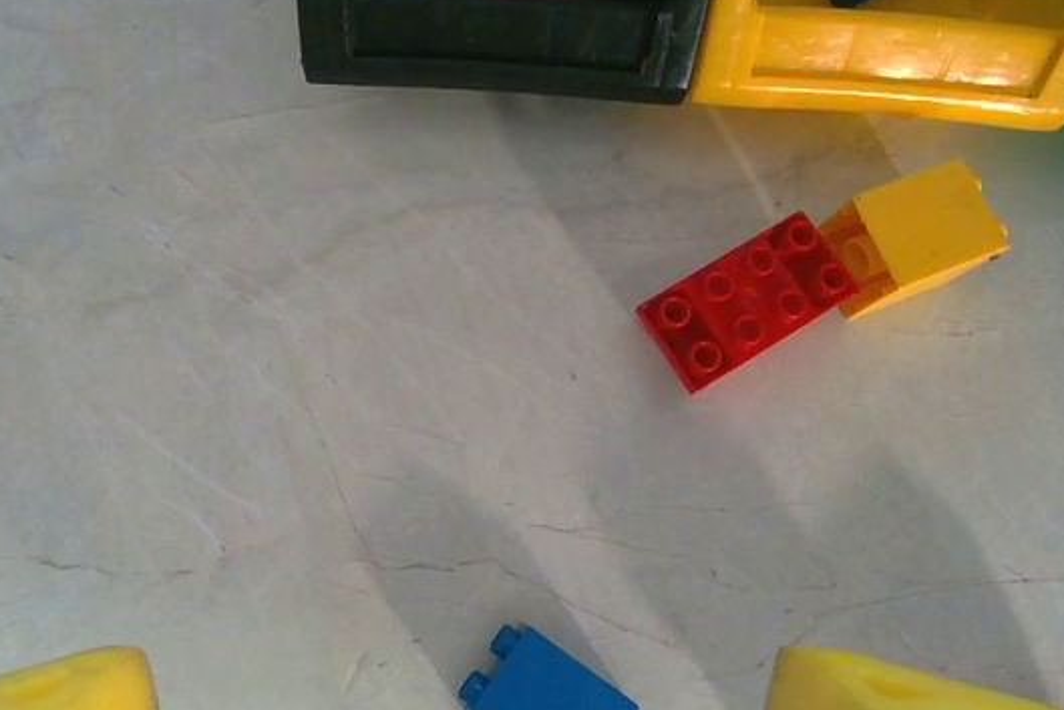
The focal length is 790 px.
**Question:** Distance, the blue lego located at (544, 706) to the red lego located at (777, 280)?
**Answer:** Looks like 5.7 inches.

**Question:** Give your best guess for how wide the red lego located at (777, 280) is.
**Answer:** 1.2 inches or so.

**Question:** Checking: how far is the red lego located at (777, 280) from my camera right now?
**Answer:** About 9.5 inches from the camera.

